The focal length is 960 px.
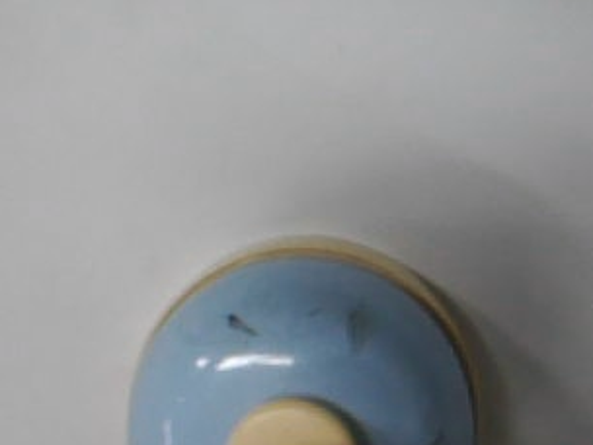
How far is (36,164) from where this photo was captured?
0.598 feet

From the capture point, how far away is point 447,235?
0.585ft

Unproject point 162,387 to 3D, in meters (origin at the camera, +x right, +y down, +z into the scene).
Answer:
(-0.021, 0.026, 0.152)

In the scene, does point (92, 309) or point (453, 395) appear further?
point (92, 309)

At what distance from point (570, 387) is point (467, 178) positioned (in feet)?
0.143

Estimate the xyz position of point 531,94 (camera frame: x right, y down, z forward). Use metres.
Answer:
(0.043, -0.023, 0.176)

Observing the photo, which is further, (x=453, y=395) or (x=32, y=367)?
(x=32, y=367)

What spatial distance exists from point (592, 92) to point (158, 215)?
0.082 m

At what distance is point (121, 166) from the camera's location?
18.1 centimetres

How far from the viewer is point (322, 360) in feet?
0.472

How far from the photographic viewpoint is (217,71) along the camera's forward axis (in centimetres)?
17.9

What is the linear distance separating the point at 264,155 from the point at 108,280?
3.8 centimetres

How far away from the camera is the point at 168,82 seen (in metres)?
0.180

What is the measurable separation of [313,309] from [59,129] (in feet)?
0.215

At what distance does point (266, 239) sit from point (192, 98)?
1.15 inches

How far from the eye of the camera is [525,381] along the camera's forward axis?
17.8cm

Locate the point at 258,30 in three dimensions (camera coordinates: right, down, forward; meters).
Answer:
(-0.007, -0.035, 0.179)

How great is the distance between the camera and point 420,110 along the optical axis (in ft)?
0.582

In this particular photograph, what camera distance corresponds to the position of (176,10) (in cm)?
17.9
